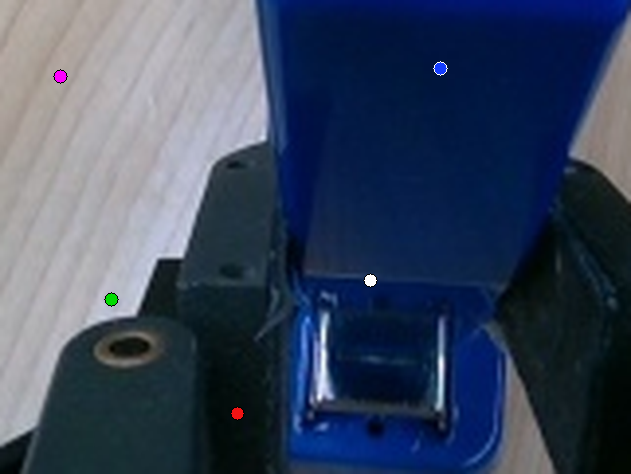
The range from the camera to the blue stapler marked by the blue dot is 2.5 inches.
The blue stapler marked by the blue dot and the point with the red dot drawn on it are 1.4 inches apart.
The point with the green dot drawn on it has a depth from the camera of 7.3 inches.
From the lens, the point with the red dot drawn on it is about 3.1 inches away.
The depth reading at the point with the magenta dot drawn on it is 8.3 inches.
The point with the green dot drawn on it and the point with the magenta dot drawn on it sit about 2.5 inches from each other.
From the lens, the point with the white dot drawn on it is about 3.8 inches away.
